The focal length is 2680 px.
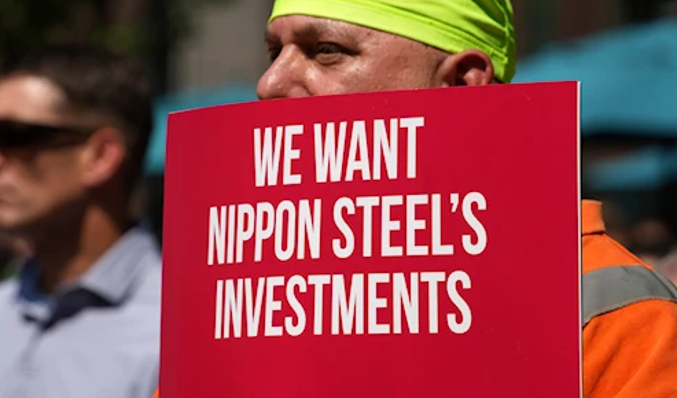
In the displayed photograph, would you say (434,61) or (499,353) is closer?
(499,353)

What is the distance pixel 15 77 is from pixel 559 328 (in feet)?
13.8

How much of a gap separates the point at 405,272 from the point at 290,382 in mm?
228

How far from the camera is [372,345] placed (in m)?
3.70

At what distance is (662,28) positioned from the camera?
670 inches

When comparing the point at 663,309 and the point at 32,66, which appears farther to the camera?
the point at 32,66

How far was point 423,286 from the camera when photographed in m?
3.68

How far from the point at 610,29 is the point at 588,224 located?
2858 cm

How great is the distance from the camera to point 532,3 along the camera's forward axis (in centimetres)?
3160

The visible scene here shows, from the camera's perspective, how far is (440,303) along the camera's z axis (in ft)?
12.0

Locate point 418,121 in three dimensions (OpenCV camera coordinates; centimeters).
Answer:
(11, -11, 376)

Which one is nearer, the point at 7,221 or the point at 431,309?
the point at 431,309

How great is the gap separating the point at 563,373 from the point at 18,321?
3.88 metres

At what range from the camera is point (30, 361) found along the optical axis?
6835mm

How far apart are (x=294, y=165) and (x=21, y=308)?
346cm

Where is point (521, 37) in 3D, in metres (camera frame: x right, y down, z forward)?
(2.20, -1.94, 32.25)

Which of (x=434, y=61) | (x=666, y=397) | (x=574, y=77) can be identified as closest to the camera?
(x=666, y=397)

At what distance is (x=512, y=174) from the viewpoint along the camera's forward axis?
3641mm

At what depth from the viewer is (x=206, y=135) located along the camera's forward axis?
13.3 ft

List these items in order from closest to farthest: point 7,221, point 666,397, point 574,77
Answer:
point 666,397 → point 7,221 → point 574,77

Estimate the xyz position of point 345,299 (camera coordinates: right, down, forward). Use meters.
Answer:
(0.01, 0.14, 3.75)

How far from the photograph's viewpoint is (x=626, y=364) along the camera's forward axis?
3643mm

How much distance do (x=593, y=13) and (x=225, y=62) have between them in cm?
589
